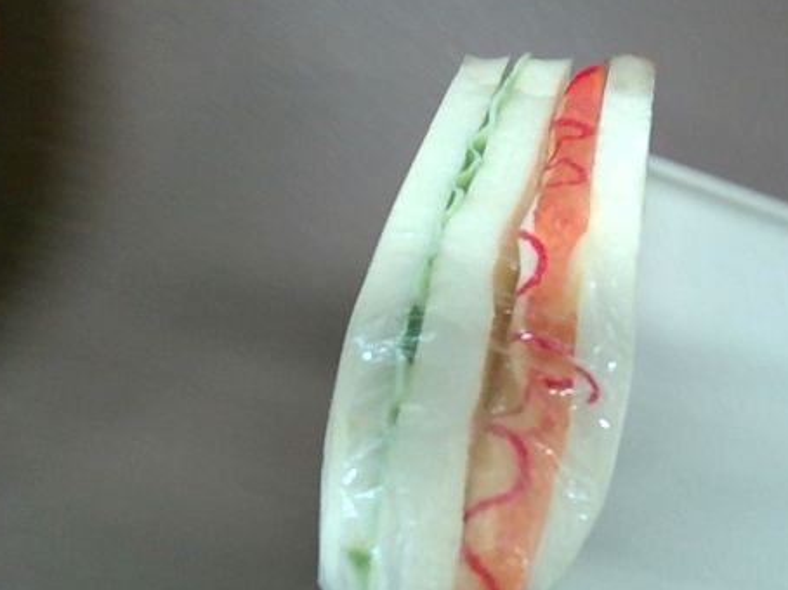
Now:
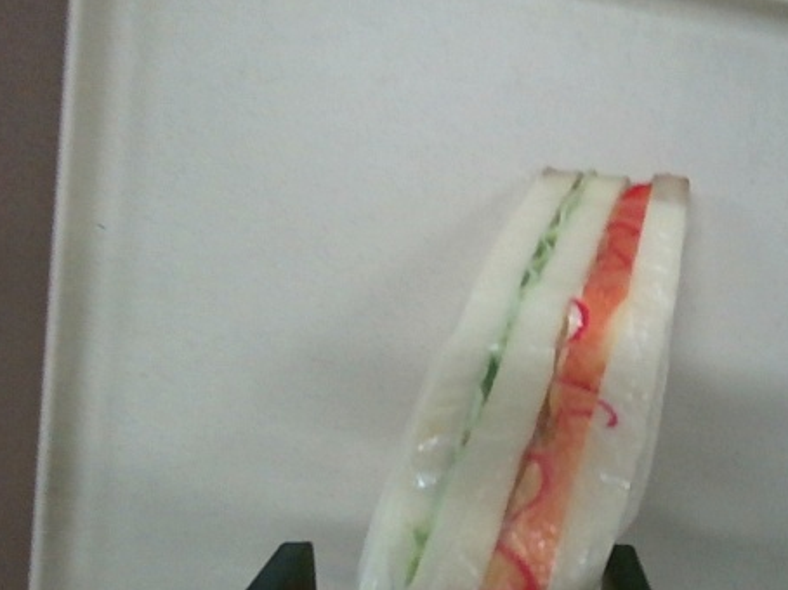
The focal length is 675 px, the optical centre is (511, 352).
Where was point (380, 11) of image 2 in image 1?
[740, 267]
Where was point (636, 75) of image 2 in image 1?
out of view
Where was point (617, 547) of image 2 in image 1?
on the gripper
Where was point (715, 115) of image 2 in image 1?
out of view
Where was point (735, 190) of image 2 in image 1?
out of view
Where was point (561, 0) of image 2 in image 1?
out of view
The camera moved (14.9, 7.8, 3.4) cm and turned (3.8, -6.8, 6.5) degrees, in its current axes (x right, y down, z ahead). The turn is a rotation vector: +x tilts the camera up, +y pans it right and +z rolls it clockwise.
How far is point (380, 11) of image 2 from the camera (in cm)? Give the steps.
In image 1: (740, 267)
Lens distortion: small
Corrected for the turn = (740, 267) rotated by (-3.8, 6.8, -6.5) degrees = (822, 278)
Shift in x = 822 - 380 = 442 px
Pixels from centre = 822 - 511 = 311 px
Depth = (focal length * move right - pixels from centre * move ahead) / shift = (675 * 14.9 - 311 * 3.4) / 442 = (10057.5 - 1057.4) / 442 = 9000.1 / 442 = 20.4 cm
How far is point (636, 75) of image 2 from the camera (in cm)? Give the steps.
In image 1: out of view, so can't triangulate
Depth by eye ≈ 20.2 cm
